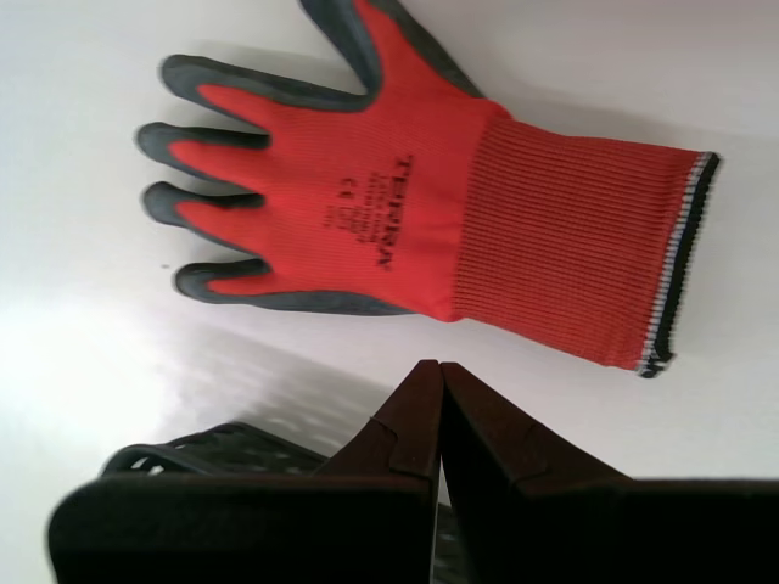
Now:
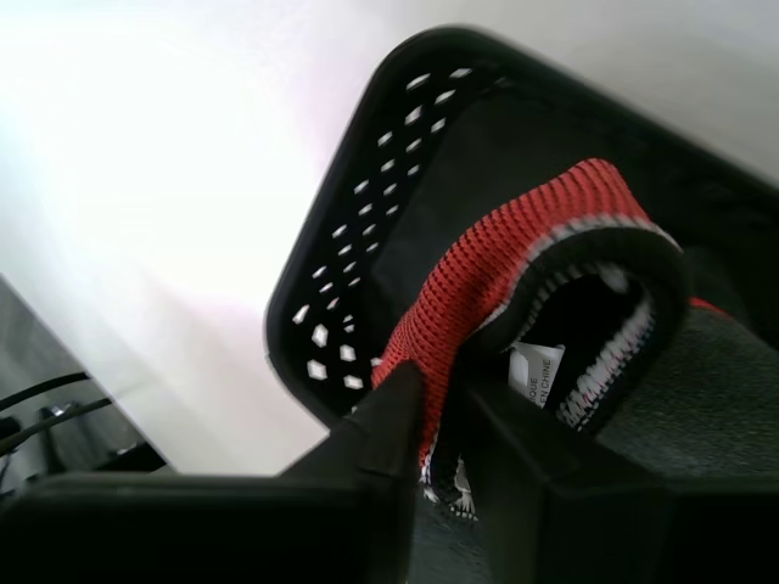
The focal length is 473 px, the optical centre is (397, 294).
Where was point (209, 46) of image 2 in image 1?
[27, 435]
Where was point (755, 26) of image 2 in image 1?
[366, 384]
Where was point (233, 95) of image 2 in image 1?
[51, 470]
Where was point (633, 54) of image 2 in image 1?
[308, 407]
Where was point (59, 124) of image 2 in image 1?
out of view
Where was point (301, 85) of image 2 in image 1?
[101, 456]
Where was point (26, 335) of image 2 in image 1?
out of view
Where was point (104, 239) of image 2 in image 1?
out of view
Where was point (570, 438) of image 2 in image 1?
on the gripper
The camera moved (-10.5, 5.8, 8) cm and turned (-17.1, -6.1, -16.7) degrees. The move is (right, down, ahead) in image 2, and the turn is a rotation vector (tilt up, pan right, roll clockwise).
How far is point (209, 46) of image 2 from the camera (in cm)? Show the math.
Match in image 1: (27, 435)
Lens distortion: small
Without the rotation = (27, 435) rotated by (17.1, 6.1, 16.7) degrees = (102, 192)
Shift in y = 192 - 46 = 146 px
Pixels from centre = 192 - 294 = -102 px
Depth = (focal length · move down - pixels from centre · move ahead) / shift = (473 · 5.8 - (-102) · 8) / 146 = (2743.4 - (-816)) / 146 = 3559.4 / 146 = 24.4 cm
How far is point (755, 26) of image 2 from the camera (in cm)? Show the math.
Match in image 1: (366, 384)
Lens distortion: small
Without the rotation = (366, 384) rotated by (17.1, 6.1, 16.7) degrees = (412, 238)
Shift in x = 412 - 755 = -343 px
Pixels from centre = 412 - 397 = 15 px
Depth = (focal length · move right - pixels from centre · move ahead) / shift = (473 · (-10.5) - 15 · 8) / (-343) = (-4966.5 - 120) / (-343) = -5086.5 / (-343) = 14.8 cm
